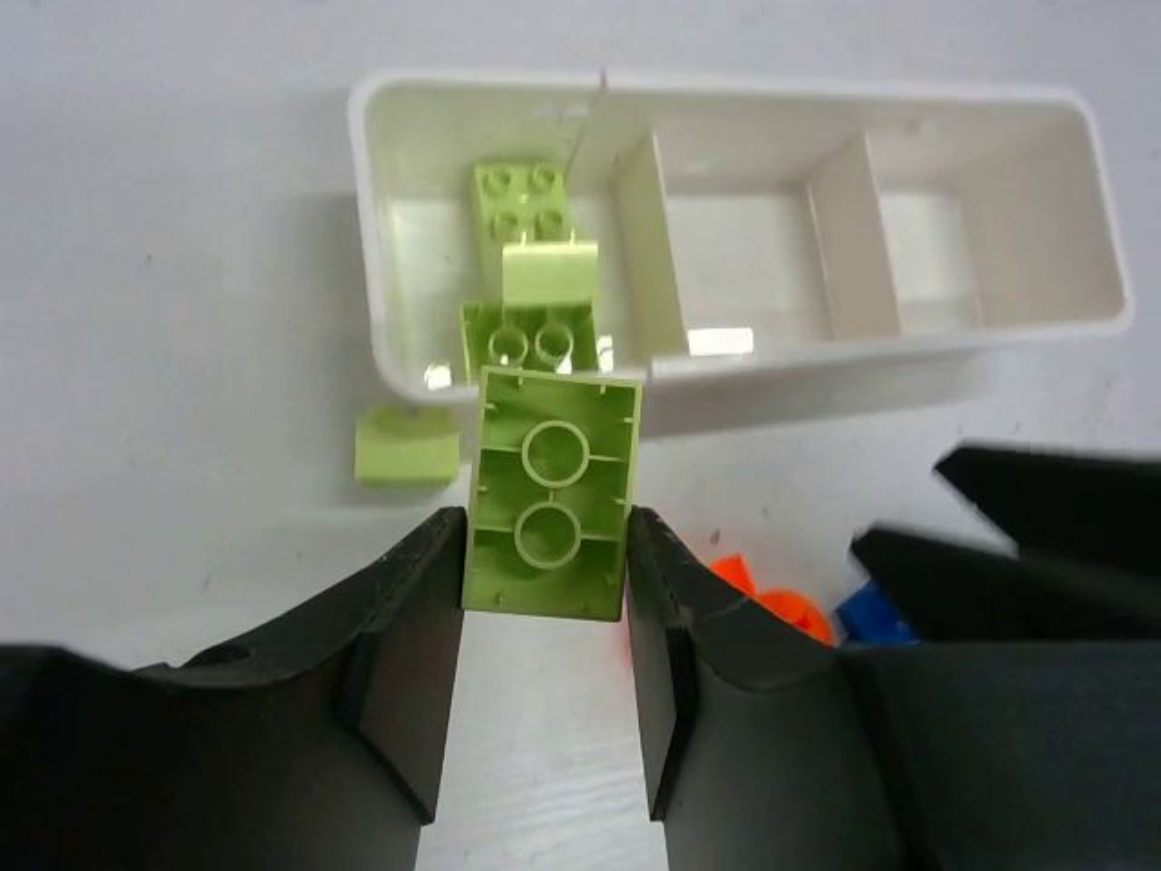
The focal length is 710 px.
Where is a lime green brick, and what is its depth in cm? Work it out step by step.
Pixel: (554, 470)
Opposite edges: (541, 614), (562, 377)
Size in pixels = sqrt((562 - 541)**2 + (614 - 377)**2) = 238 px
Physical size ~ 4.6 cm
Depth = focal length * physical size / size in pixels = 710 * 4.6 / 238 = 13.7 cm
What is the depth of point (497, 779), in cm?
24.4
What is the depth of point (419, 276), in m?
0.257
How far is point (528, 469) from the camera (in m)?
0.134
